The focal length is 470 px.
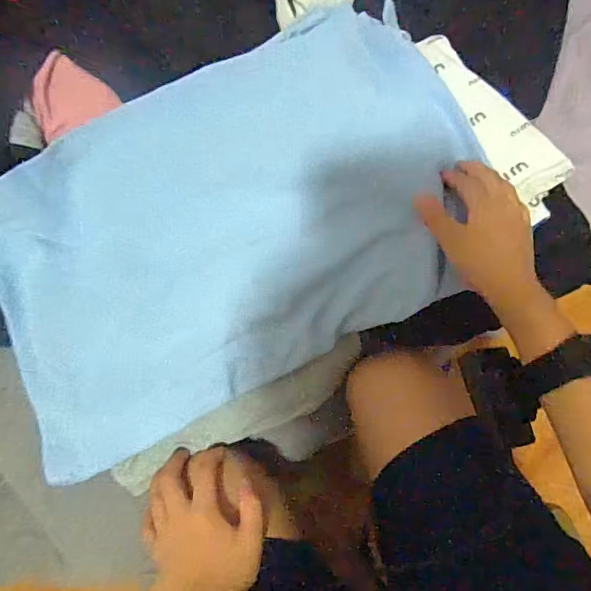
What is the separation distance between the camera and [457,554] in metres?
0.331

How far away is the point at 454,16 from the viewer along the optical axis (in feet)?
1.480

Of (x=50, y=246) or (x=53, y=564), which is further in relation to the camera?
(x=53, y=564)

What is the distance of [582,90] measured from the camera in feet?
1.542

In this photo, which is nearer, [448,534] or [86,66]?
[448,534]

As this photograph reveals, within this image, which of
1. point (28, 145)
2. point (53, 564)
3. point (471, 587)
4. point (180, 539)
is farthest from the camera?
point (53, 564)

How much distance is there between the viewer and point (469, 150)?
38.2 centimetres

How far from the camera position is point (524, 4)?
1.469ft

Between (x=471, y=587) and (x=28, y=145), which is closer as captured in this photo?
(x=471, y=587)

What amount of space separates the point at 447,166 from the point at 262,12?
8.62 inches

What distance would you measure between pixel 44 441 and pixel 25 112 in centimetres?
27.9

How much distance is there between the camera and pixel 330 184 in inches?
15.28

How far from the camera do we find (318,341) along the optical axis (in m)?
0.404

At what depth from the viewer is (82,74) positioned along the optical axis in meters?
0.404

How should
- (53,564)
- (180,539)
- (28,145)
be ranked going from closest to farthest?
(180,539)
(28,145)
(53,564)

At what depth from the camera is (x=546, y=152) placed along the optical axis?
1.246 feet

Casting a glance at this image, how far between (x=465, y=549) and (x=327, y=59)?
15.73 inches

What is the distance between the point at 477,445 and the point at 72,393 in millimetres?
345

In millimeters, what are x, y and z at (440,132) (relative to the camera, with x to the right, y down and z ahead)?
(119, -134, 383)

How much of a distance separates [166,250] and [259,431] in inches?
7.25

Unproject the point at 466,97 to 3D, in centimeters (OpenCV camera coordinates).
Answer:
(14.8, -17.0, 40.0)

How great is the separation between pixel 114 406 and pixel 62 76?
28.4 centimetres

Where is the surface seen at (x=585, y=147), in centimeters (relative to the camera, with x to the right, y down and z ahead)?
(29.6, -15.1, 47.2)
